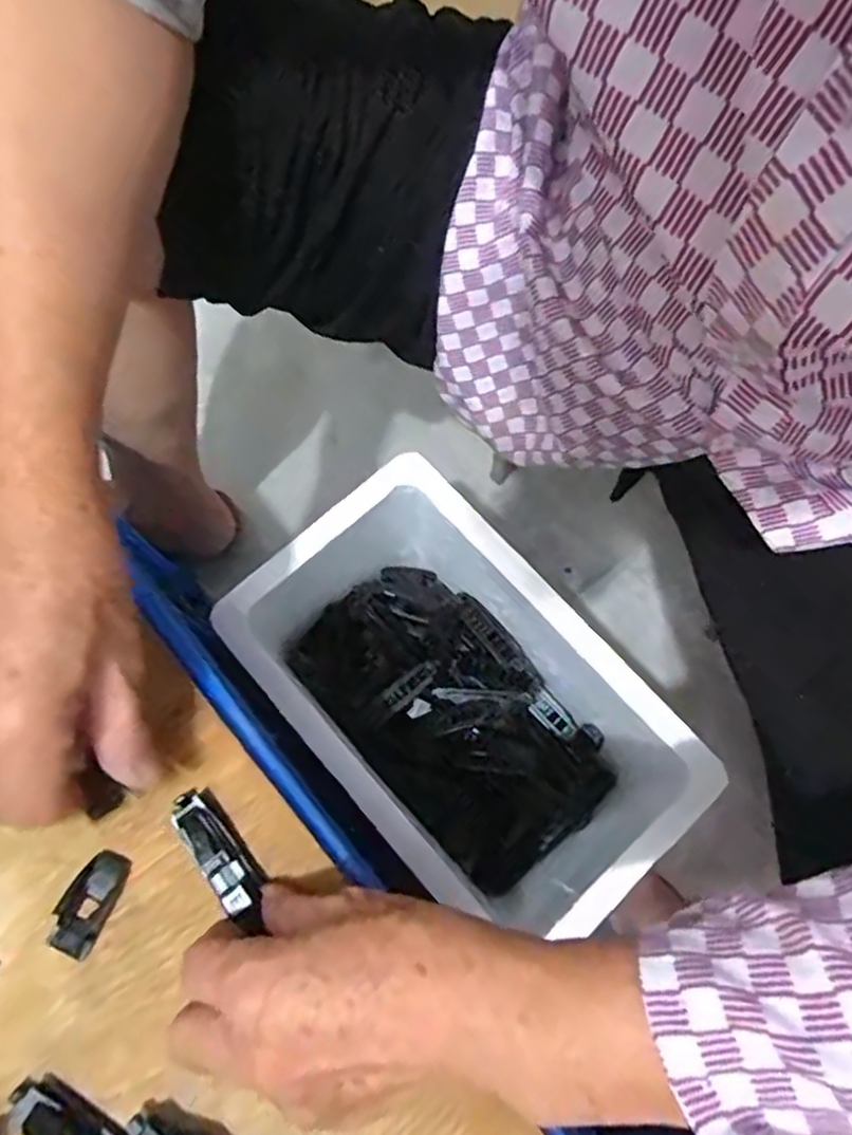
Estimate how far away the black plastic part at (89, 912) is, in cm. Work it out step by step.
Opposite edges: (115, 851), (60, 952)
True span ≈ 5.0 cm
Span in pixels = √((115 - 60)² + (952 - 851)²) = 115 px
Focal length ≈ 710 px
Distance from the camera = focal length × true span / span in pixels = 710 × 5.0 / 115 = 30.9 cm
